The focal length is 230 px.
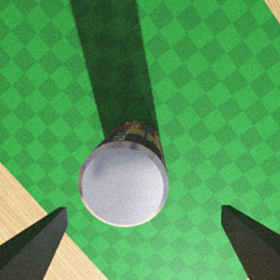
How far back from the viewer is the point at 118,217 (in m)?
0.168

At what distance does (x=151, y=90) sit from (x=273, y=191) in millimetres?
192

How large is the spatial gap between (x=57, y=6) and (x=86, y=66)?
0.228ft

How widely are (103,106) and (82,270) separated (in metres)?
0.228

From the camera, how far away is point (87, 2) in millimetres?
252

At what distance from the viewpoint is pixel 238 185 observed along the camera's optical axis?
286 mm

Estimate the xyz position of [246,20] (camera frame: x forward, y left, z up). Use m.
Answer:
(0.249, -0.114, 0.127)

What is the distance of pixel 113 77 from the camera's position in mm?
267

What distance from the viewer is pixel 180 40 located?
0.256 metres

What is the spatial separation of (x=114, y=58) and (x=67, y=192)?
0.578 feet

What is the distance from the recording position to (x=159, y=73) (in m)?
0.264

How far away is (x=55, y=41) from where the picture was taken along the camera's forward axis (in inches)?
10.32

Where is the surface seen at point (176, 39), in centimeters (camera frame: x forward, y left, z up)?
(25.6, -4.0, 11.1)

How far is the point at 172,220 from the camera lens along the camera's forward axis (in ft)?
0.983

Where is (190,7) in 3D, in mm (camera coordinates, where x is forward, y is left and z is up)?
(249, -54, 142)

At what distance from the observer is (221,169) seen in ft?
0.929
